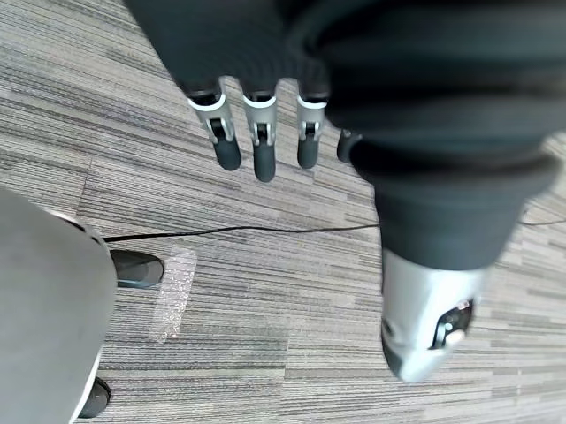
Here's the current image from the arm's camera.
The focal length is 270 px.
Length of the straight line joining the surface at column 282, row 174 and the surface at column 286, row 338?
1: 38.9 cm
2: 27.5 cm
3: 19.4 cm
1
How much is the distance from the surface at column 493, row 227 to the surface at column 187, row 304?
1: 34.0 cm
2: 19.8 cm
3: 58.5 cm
3
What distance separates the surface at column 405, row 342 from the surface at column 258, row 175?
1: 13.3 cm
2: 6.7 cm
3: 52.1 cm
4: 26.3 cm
1
